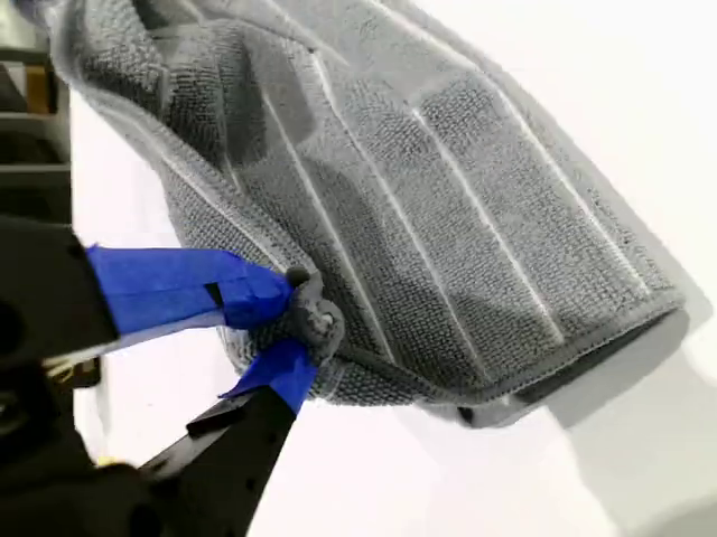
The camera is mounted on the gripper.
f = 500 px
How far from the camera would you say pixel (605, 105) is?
roughly 15.8 cm

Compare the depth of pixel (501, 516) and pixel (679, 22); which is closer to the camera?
pixel (679, 22)

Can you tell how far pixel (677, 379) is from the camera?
roughly 15.0 cm

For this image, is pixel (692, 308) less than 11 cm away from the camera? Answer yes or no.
no

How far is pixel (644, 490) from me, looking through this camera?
roughly 16.0 cm

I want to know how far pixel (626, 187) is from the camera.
roughly 15.6 cm

